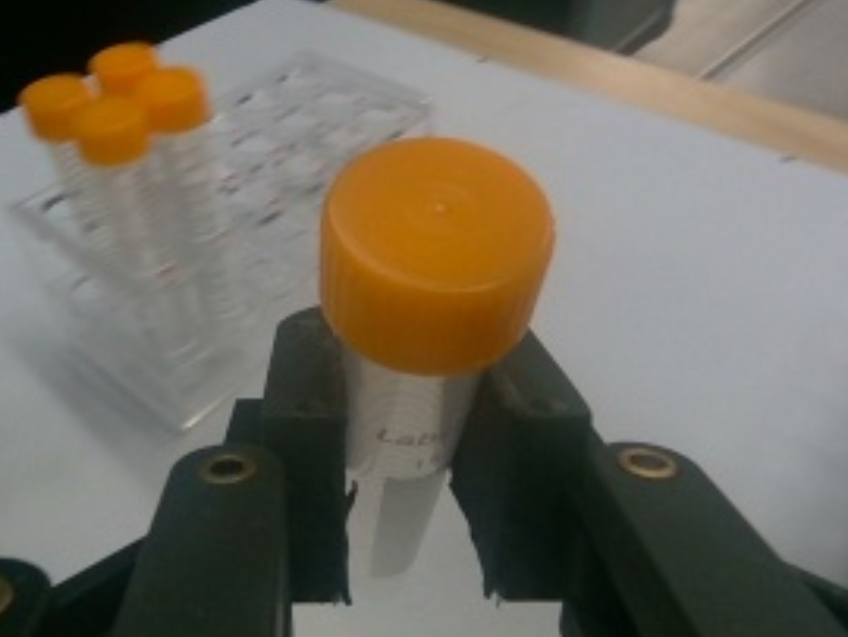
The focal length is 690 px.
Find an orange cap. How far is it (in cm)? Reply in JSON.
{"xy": [54, 95], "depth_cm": 19.6}
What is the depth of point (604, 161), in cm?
37.2
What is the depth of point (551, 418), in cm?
7.5
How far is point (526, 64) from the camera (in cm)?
49.1
